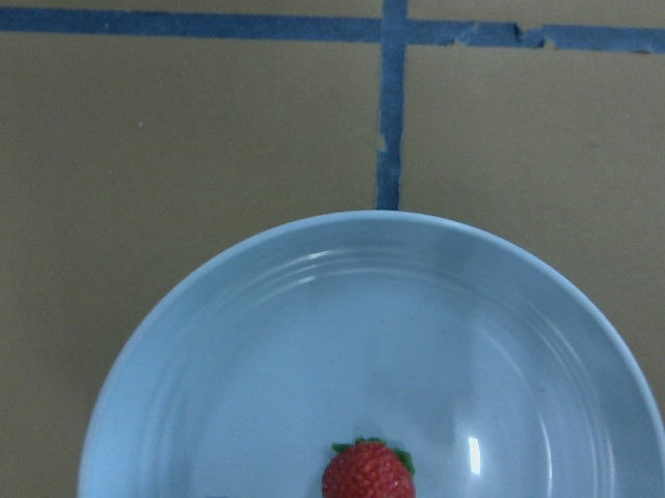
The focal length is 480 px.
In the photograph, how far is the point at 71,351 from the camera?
0.680ft

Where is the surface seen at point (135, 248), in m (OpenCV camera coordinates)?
(-0.085, 0.000, 0.207)

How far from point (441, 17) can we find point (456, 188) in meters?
0.074

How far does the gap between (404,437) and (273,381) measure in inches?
2.35

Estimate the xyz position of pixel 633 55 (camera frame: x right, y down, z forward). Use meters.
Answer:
(0.128, -0.082, 0.205)

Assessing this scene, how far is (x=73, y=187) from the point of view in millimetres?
207

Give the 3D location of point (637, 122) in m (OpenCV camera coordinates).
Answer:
(0.129, -0.053, 0.204)

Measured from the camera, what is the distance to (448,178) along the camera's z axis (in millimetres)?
205

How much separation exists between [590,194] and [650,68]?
0.060 m

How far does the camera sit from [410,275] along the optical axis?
0.649ft

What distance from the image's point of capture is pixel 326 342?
202 millimetres

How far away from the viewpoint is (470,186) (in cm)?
20.5

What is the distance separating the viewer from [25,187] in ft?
0.681

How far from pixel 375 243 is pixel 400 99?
0.065 m

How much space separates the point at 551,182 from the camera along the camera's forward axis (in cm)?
20.4

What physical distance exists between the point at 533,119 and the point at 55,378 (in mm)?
234

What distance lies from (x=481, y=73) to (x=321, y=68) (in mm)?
68

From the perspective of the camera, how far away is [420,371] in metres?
0.201
